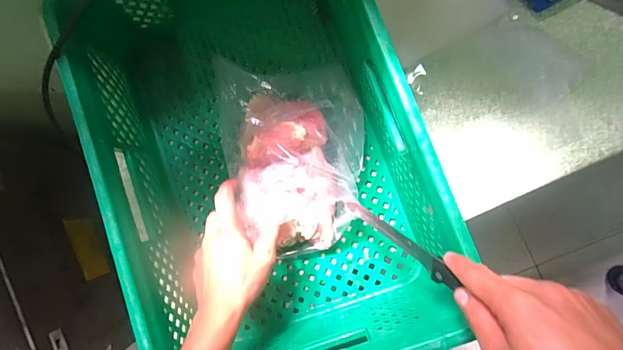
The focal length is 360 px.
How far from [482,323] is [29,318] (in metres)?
0.73

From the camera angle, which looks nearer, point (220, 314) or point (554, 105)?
point (220, 314)

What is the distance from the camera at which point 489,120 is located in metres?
0.53

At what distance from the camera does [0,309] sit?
1.921ft

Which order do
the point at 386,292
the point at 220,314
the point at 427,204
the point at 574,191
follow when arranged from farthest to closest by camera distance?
the point at 574,191 > the point at 386,292 > the point at 427,204 > the point at 220,314

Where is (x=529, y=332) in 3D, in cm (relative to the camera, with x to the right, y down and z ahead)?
(14.5, 10.5, 25.2)

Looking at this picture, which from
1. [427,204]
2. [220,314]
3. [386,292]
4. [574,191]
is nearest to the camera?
[220,314]

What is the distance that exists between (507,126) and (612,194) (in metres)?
1.02

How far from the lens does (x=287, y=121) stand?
0.46 meters

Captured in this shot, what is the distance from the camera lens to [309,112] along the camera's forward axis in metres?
0.47

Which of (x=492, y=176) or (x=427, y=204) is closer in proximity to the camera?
(x=427, y=204)

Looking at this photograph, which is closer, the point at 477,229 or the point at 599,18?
the point at 599,18

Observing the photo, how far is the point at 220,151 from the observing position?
535mm

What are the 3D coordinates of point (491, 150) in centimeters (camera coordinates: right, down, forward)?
(26.4, -3.6, 53.9)

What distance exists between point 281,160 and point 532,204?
117.9 cm

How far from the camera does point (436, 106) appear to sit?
53.8 cm

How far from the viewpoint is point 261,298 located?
0.52 meters

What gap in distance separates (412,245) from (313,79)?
0.28 metres

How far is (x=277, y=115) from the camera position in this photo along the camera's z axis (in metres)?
0.47

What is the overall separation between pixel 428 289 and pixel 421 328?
9.5cm

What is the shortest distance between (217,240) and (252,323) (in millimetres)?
184

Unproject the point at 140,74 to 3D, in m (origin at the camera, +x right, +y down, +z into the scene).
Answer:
(-0.270, -0.158, 0.542)

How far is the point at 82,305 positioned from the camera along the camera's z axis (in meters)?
0.73
